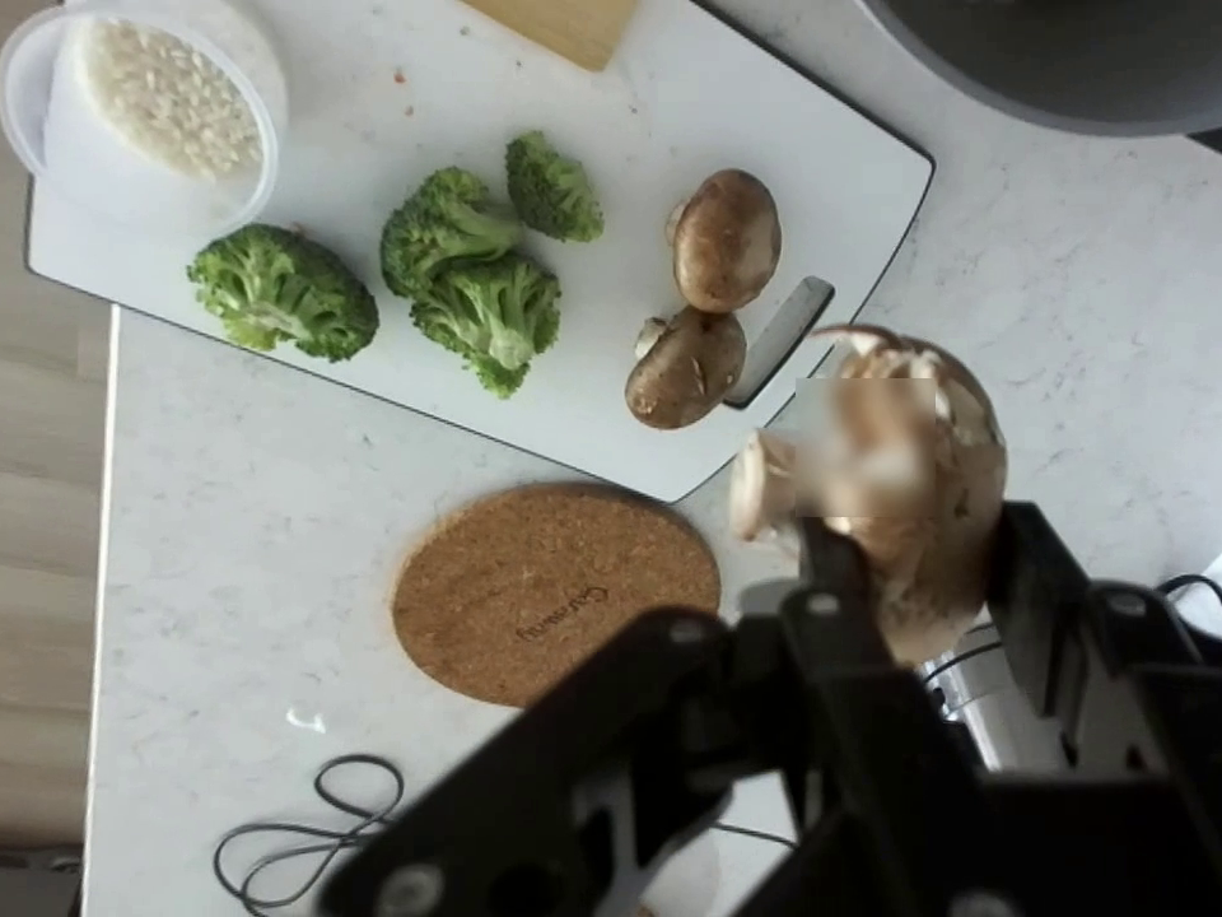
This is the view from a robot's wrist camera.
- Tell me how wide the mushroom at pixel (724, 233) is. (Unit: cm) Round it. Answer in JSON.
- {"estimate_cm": 4}
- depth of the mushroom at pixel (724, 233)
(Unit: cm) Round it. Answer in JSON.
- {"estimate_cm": 35}
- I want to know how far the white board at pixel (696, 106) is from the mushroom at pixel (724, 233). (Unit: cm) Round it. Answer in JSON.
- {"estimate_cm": 5}
